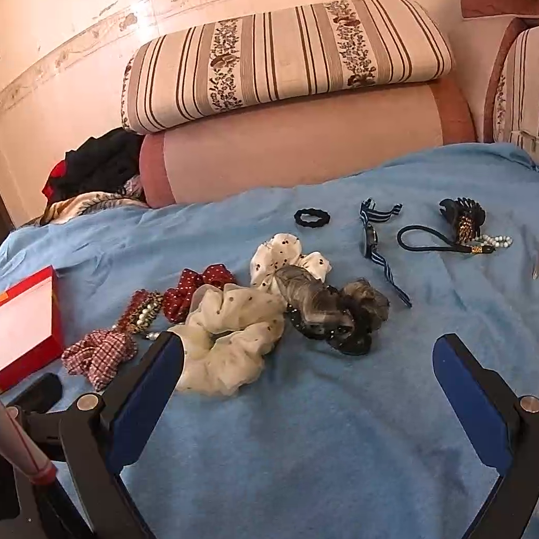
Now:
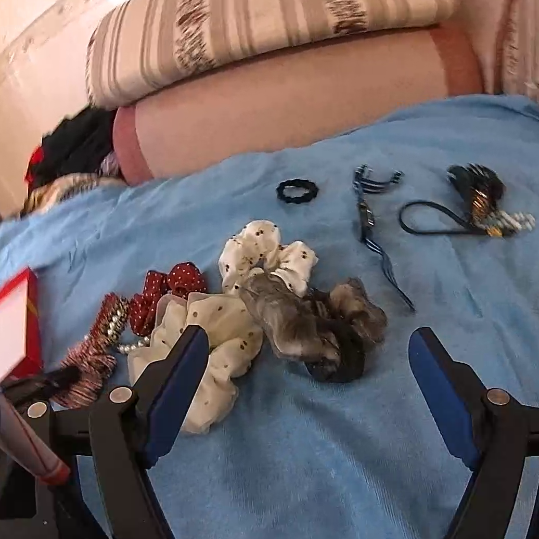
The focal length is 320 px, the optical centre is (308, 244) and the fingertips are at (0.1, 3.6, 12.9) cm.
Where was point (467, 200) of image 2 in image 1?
[455, 225]
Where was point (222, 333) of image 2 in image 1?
[251, 318]
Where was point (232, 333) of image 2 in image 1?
[260, 318]
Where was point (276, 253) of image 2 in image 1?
[297, 260]
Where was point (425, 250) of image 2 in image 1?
[420, 263]
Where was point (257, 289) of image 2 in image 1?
[288, 276]
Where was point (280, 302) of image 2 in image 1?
[308, 284]
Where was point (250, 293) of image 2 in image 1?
[280, 282]
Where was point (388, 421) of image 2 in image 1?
[390, 387]
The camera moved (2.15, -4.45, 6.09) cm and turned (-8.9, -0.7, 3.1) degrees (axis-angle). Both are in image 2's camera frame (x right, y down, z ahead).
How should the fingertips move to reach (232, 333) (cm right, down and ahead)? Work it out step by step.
Same point in image 1: (260, 318)
Lens distortion: small
Corrected for the turn = (260, 318) rotated by (8.9, 0.7, -3.1) degrees = (268, 269)
Parallax in y = 269 - 333 = -64 px
Pixels from centre = 269 - 244 = 25 px
Depth = (focal length · move down - pixels from centre · move ahead) / parallax = (320 · (-4.45) - 25 · 6.09) / (-64) = (-1424 - 152.25) / (-64) = -1576.25 / (-64) = 24.6 cm
Right of the camera ≈ -6.1 cm
Down from the camera ≈ 7.1 cm
Offset = (right, down, depth) - fingertips = (-6.1, 7.1, 24.6) - (0.1, 3.6, 12.9) = (-6.2, 3.5, 11.7) cm
Between the fingers? no
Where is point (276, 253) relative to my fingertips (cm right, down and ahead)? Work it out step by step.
Same point in image 1: (297, 260)
Lens distortion: small
Corrected for the turn = (297, 260) rotated by (8.9, 0.7, -3.1) degrees = (300, 211)
Parallax in y = 211 - 253 = -42 px
Pixels from centre = 211 - 244 = -33 px
Depth = (focal length · move down - pixels from centre · move ahead) / parallax = (320 · (-4.45) - (-33) · 6.09) / (-42) = (-1424 - (-200.97)) / (-42) = -1223.03 / (-42) = 29.1 cm
Right of the camera = (x - centre x) · depth / focal length = (276 - 308) · 29.1 / 320 = -2.9 cm
Down from the camera = (y - centre y) · depth / focal length = (253 - 244) · 29.1 / 320 = 0.8 cm
Offset = (right, down, depth) - fingertips = (-2.9, 0.8, 29.1) - (0.1, 3.6, 12.9) = (-3.0, -2.8, 16.2) cm
Between the fingers? no
